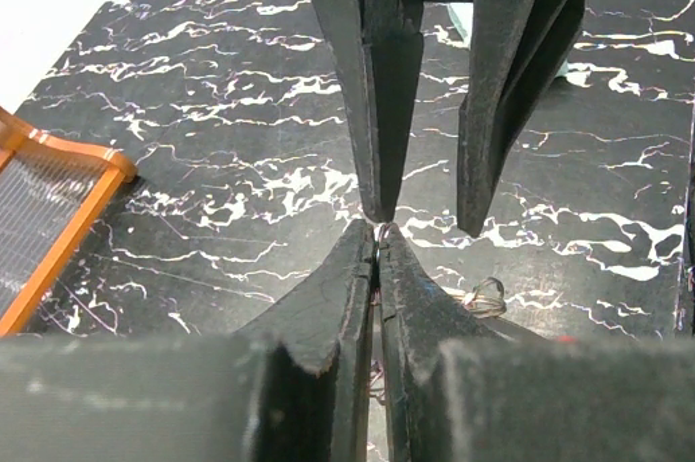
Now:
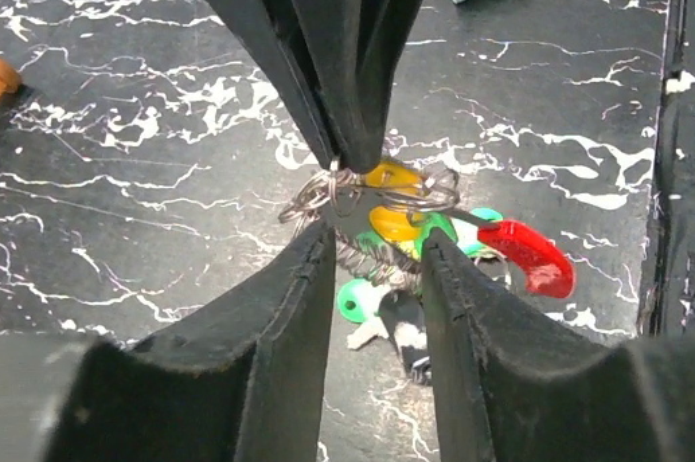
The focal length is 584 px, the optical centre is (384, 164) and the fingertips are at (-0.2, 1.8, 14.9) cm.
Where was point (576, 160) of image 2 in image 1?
[610, 236]
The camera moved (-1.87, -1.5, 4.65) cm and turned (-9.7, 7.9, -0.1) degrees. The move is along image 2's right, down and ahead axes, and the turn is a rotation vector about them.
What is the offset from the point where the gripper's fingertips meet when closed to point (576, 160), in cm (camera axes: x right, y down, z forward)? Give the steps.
In image 1: (610, 236)
Lens distortion: small
With the camera's turn undone = (610, 236) rotated by (9.7, -7.9, 0.1) degrees = (520, 136)
Shift in x = 520 - 576 = -56 px
Pixels from centre = 520 - 384 = 136 px
Depth = (focal length × move right - pixels from centre × move ahead) / shift = (584 × (-1.87) - 136 × 4.65) / (-56) = (-1092.08 - 632.4) / (-56) = -1724.48 / (-56) = 30.8 cm
Right of the camera = (x - centre x) × depth / focal length = (576 - 384) × 30.8 / 584 = 10.1 cm
Down from the camera = (y - centre y) × depth / focal length = (160 - 164) × 30.8 / 584 = -0.2 cm
From the fingertips = (right, down, depth) - fingertips = (10.1, -0.2, 30.8) - (-0.2, 1.8, 14.9) = (10.3, -2.0, 15.9) cm
Would closing now pinch that exact spot? no
